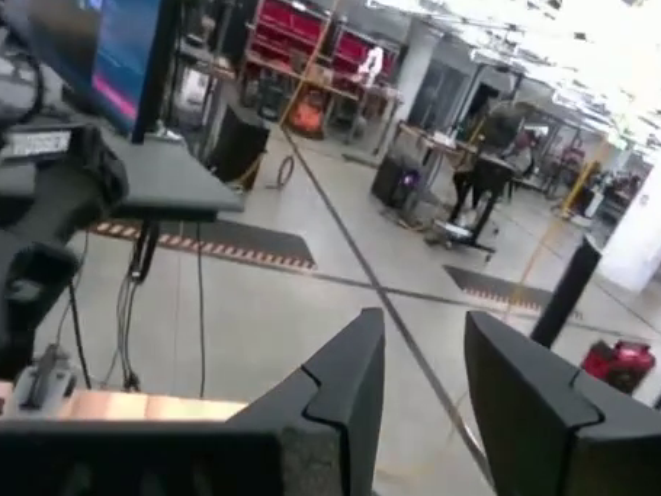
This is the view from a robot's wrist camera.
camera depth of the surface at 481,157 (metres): 4.39
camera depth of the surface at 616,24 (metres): 4.28
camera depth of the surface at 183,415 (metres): 0.66
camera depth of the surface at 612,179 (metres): 4.97
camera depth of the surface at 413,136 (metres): 5.08
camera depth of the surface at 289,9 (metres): 5.19
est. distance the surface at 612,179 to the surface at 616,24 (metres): 1.62
